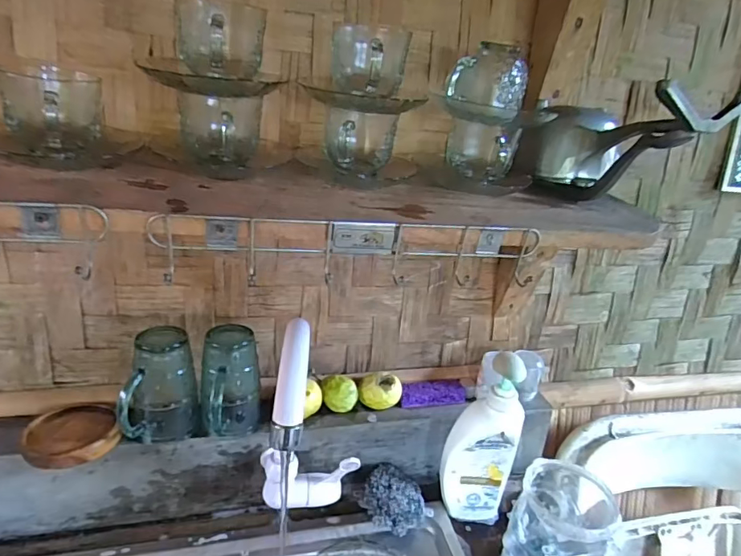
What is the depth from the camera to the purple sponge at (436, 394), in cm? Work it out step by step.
Edge pixels: (401, 396), (466, 391)
True span parallel to the image plane ≈ 9.3 cm
Span in the image = √((466 - 401)² + (396 - 391)²) = 65 px
Focal length ≈ 480 px
Depth = focal length · true span / span in the image = 480 · 9.3 / 65 = 68.7 cm
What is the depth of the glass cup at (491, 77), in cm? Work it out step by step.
Edge pixels: (445, 82), (528, 82)
True span parallel to the image plane ≈ 8.6 cm
Span in the image = 528 - 445 = 83 px
Depth = focal length · true span / span in the image = 480 · 8.6 / 83 = 49.7 cm
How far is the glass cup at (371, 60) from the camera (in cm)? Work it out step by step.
Edge pixels: (331, 60), (406, 60)
True span parallel to the image plane ≈ 7.4 cm
Span in the image = 406 - 331 = 75 px
Depth = focal length · true span / span in the image = 480 · 7.4 / 75 = 47.4 cm
